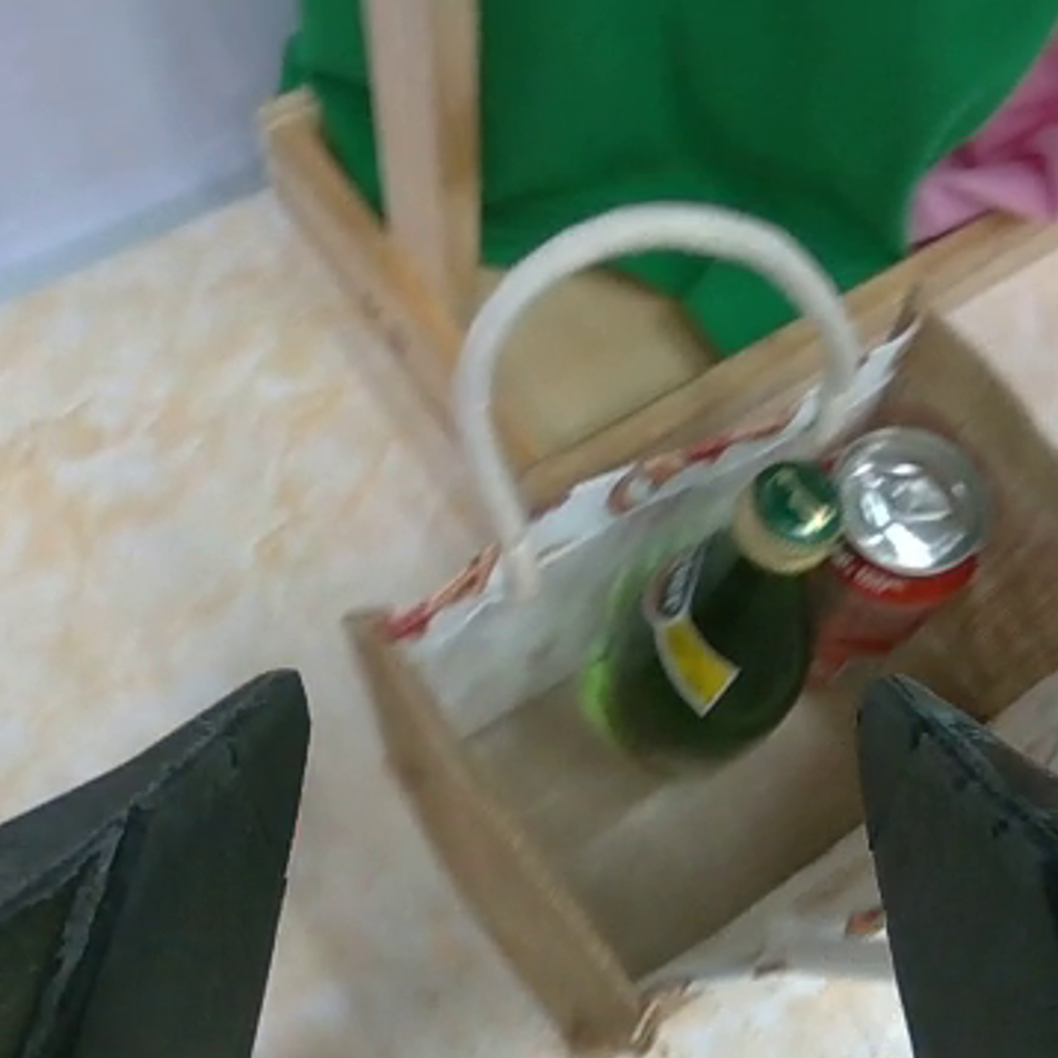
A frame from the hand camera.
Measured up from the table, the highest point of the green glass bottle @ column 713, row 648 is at 18.8 cm.
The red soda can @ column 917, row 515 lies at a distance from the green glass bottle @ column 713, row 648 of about 8.9 cm.
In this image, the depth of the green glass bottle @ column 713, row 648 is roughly 35.3 cm.
